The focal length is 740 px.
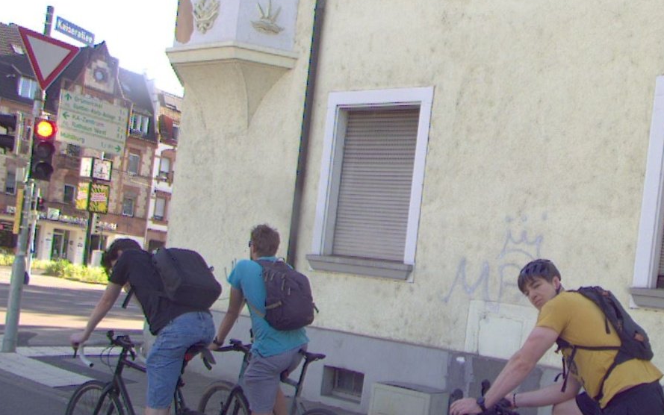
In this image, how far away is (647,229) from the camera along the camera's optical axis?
21.1ft

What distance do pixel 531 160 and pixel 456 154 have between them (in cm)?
89

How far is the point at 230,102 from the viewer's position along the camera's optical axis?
33.7ft

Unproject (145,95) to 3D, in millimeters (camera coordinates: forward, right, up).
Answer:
(74057, -16731, 9679)

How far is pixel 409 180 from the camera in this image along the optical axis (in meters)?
8.51

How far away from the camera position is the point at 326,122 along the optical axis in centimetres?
925

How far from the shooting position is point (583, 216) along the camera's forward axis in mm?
6875

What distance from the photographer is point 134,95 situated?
238ft

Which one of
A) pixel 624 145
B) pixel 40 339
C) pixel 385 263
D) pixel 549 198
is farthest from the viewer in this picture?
pixel 40 339

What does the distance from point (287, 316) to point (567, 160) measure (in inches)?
139

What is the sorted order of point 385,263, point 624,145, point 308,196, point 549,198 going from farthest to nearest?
point 308,196, point 385,263, point 549,198, point 624,145

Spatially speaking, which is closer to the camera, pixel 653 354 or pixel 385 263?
pixel 653 354

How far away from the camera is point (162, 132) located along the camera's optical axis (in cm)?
7218

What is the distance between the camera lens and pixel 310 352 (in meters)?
5.36

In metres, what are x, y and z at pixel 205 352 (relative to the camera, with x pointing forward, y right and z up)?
(4.54, -0.74, -0.84)

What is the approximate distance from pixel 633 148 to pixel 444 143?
6.96ft

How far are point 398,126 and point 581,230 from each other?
2.69 meters

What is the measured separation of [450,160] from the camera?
7981mm

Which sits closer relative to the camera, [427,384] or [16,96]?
[427,384]

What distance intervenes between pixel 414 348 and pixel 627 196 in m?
2.74

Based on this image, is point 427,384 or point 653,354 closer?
point 653,354

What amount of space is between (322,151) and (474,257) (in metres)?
2.54

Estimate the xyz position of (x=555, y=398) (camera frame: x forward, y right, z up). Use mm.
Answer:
(3784, 1207, -984)
